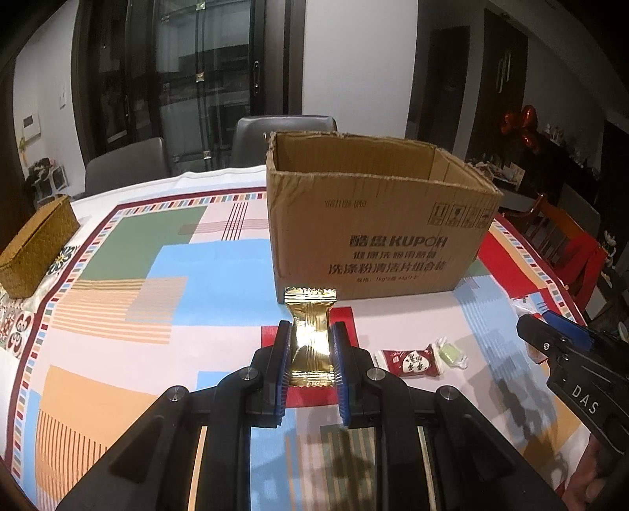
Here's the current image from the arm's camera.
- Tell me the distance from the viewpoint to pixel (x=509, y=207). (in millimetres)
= 1837
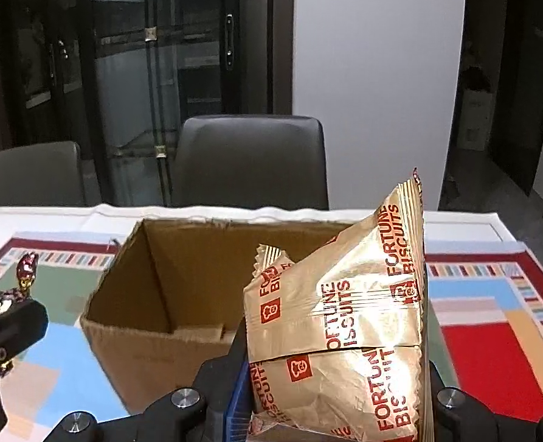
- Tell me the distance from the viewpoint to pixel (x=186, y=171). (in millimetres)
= 932
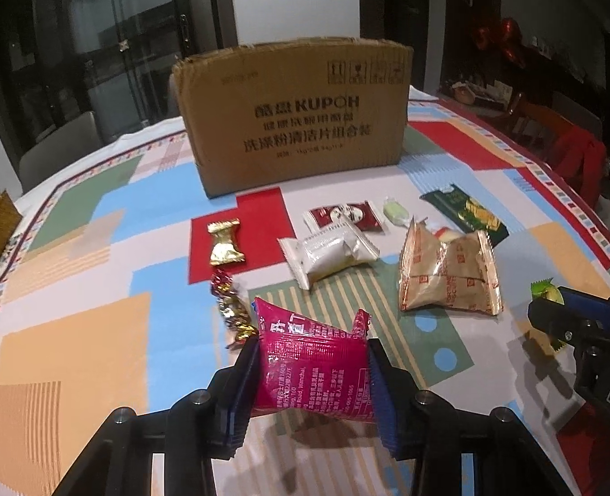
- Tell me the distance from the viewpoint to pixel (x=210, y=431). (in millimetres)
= 59
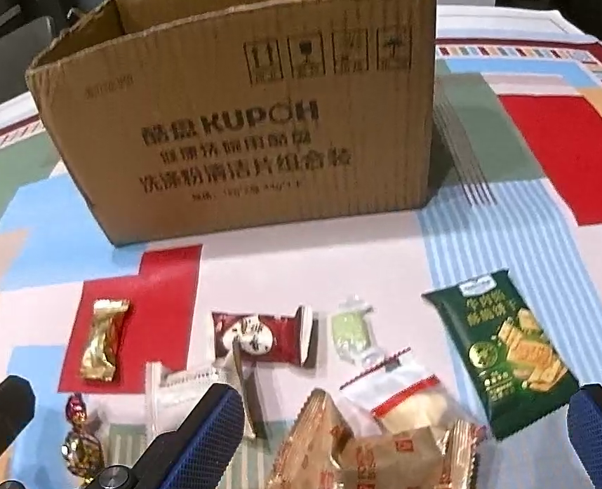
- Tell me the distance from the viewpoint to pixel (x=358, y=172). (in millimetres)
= 255
